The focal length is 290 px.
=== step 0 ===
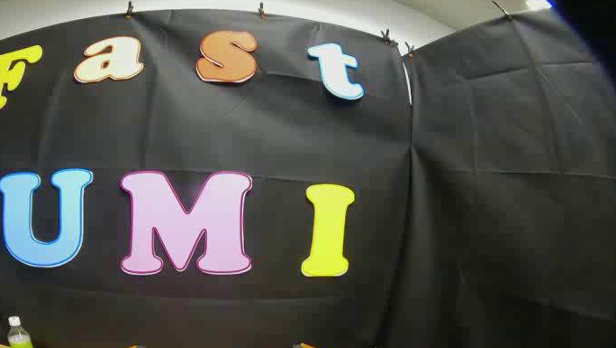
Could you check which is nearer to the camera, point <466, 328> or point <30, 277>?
Point <30, 277>
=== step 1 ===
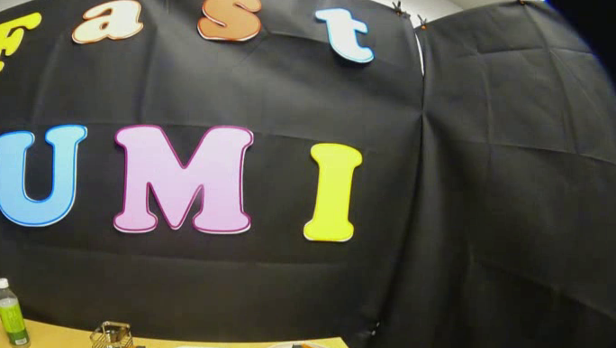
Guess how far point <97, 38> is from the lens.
669 millimetres
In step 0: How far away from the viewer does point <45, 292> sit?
516 millimetres
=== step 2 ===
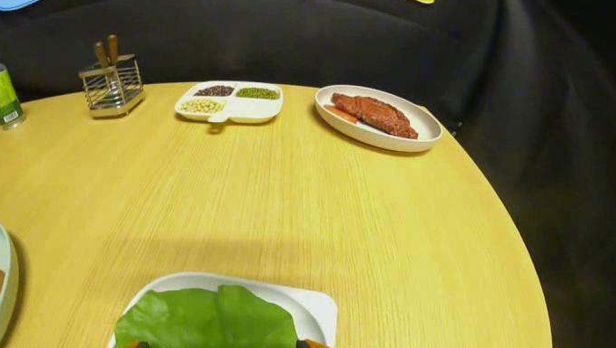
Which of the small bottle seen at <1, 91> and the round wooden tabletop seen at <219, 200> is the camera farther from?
The small bottle
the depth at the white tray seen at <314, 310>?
182 millimetres
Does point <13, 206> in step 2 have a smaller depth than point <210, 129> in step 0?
Yes
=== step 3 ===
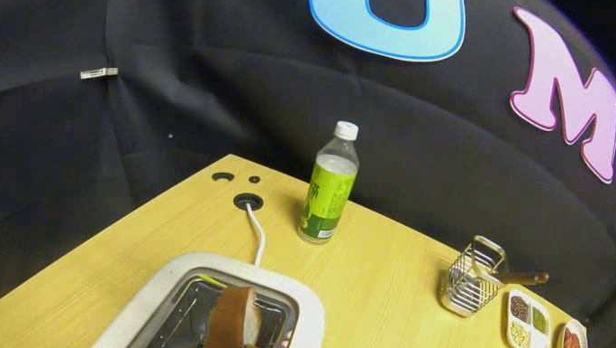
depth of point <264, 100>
631 millimetres
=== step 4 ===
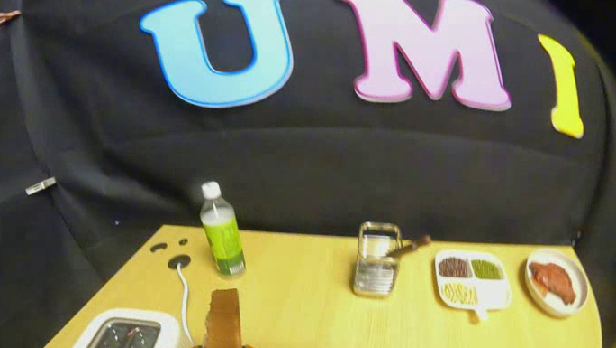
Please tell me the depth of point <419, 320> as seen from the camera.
410 millimetres
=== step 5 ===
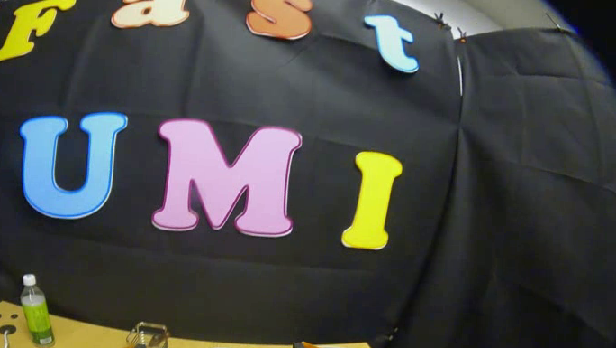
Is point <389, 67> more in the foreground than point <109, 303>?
No
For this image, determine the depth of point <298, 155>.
774 millimetres
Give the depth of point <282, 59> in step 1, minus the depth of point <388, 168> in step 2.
477 millimetres
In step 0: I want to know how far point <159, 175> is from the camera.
722 millimetres
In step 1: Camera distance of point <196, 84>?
743 millimetres
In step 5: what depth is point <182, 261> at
655 millimetres
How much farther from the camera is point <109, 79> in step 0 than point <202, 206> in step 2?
484 millimetres
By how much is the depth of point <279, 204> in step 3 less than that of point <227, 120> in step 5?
170 millimetres
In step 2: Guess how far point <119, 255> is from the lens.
200 millimetres
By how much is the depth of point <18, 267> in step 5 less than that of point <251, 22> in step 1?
333 millimetres
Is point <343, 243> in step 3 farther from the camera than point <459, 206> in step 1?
No
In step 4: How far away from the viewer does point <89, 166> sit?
701 millimetres
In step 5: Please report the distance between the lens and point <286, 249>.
742 millimetres
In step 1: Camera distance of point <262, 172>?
770 millimetres
